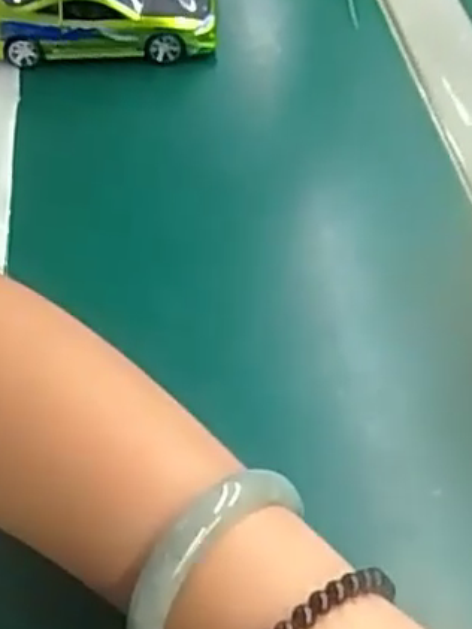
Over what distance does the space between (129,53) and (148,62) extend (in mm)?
12

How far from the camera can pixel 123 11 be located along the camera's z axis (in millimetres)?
461

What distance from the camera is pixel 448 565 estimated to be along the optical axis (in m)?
0.324

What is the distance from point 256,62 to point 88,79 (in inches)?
3.56

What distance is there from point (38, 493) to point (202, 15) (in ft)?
0.946

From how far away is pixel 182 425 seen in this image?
0.277m

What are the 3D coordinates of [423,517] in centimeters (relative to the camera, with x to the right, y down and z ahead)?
(6.4, 7.0, 33.1)

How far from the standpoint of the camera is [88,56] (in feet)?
1.558

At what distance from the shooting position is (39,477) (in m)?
0.272

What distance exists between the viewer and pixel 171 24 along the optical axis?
46.1 cm

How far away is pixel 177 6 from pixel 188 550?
0.320 m

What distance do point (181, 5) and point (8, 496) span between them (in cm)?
29.2

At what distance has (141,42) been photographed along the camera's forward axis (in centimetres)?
46.5

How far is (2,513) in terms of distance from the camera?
28.6 centimetres

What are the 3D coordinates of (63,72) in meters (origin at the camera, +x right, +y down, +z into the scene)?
(-0.094, -0.132, 0.480)

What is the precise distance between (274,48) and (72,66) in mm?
109

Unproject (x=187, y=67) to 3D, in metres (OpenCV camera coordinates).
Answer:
(-0.027, -0.133, 0.483)

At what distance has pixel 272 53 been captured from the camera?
0.486m
